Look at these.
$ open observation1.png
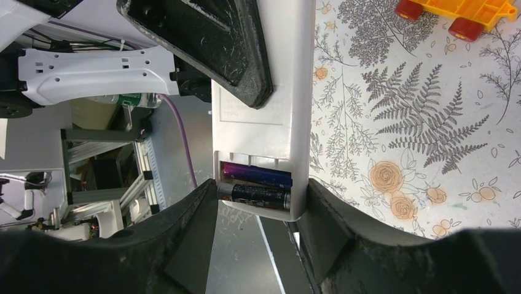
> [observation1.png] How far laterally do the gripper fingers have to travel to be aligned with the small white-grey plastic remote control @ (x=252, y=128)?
0.005 m to the left
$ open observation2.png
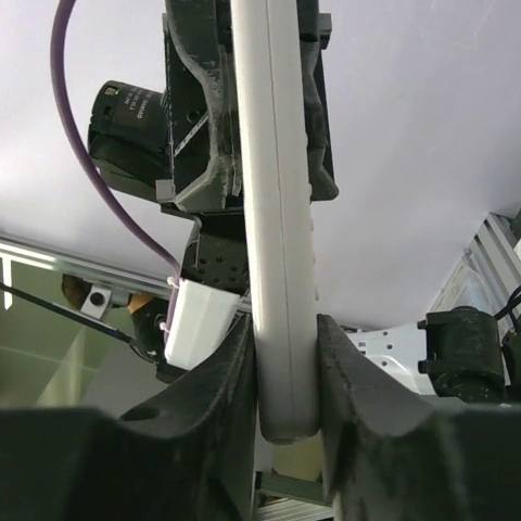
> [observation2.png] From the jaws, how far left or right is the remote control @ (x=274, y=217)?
0.004 m to the left
